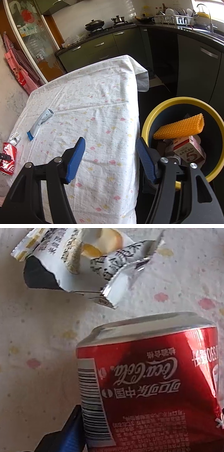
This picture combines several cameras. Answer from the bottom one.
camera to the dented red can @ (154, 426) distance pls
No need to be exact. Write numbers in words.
Nine centimetres.
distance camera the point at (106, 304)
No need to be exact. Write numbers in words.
Thirteen centimetres.
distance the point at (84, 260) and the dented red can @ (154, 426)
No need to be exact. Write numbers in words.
Nine centimetres.
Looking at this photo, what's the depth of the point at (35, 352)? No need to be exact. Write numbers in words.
Fifteen centimetres.
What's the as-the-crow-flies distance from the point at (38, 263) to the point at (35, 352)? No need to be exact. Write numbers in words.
Six centimetres.
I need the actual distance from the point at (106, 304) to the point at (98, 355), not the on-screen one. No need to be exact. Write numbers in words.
Five centimetres.
